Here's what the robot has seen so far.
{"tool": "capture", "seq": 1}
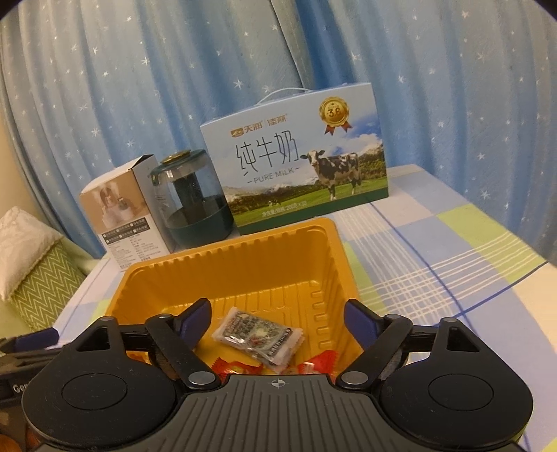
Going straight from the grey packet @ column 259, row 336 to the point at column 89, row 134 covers 96 centimetres.
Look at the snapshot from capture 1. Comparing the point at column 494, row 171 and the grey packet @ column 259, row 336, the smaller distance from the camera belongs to the grey packet @ column 259, row 336.
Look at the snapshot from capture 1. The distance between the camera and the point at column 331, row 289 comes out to 24 centimetres.
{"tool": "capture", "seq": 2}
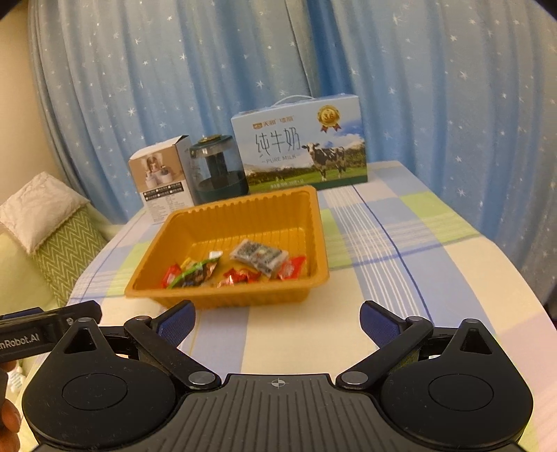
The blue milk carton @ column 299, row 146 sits 54 centimetres from the camera.
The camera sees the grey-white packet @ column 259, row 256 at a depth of 38 centimetres.
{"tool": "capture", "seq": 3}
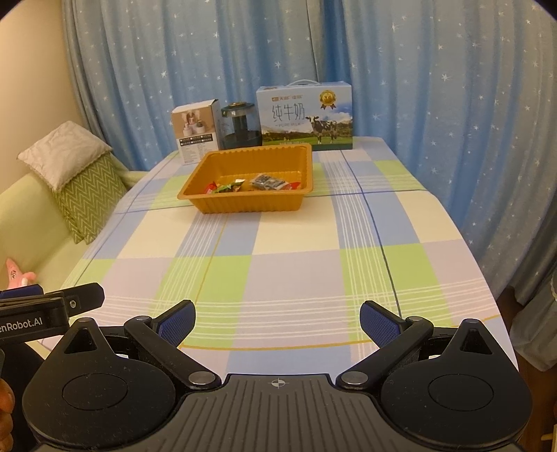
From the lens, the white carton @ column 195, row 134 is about 74 centimetres away.
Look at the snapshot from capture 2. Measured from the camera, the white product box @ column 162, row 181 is 57 centimetres away.
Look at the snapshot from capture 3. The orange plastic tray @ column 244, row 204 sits 52 centimetres from the camera.
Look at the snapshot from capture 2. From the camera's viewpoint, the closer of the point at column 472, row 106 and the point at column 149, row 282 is the point at column 149, row 282.
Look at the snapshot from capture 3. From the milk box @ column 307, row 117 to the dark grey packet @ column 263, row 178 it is 27 centimetres.
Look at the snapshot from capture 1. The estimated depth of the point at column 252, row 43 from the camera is 43 centimetres.
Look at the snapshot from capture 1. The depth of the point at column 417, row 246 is 31 centimetres.
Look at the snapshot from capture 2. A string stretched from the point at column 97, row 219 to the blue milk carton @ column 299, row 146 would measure 125 centimetres.
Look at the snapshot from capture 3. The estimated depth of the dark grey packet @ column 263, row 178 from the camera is 59 centimetres.
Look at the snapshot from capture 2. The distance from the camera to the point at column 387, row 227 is 42 centimetres.
